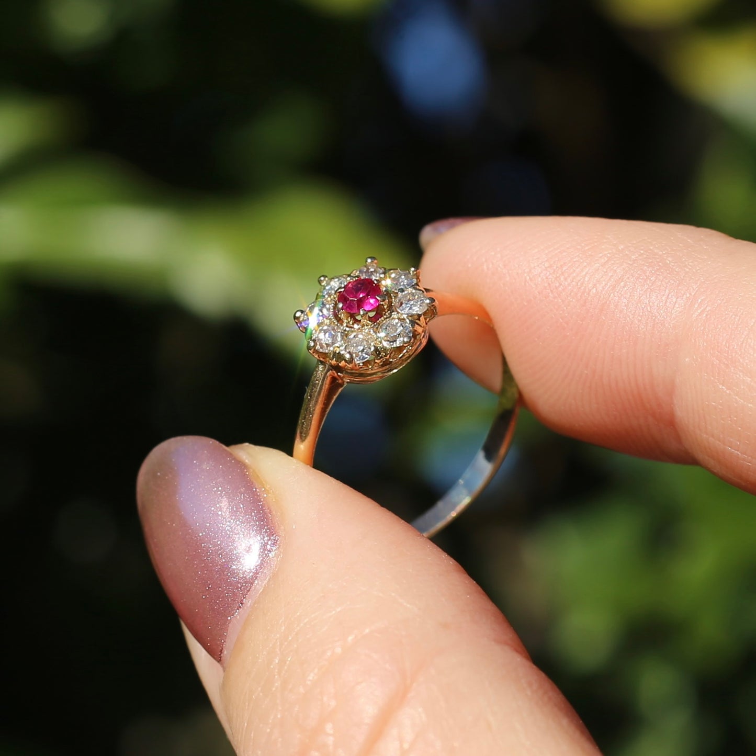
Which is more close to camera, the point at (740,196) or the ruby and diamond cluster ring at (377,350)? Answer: The ruby and diamond cluster ring at (377,350) sits closer.
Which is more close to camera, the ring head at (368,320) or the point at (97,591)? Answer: The ring head at (368,320) sits closer.
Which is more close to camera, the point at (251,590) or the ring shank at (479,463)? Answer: The point at (251,590) sits closer.
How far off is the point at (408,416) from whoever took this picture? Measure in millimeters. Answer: 143 millimeters or so.
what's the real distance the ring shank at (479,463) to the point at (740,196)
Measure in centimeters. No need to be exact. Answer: 5 centimeters
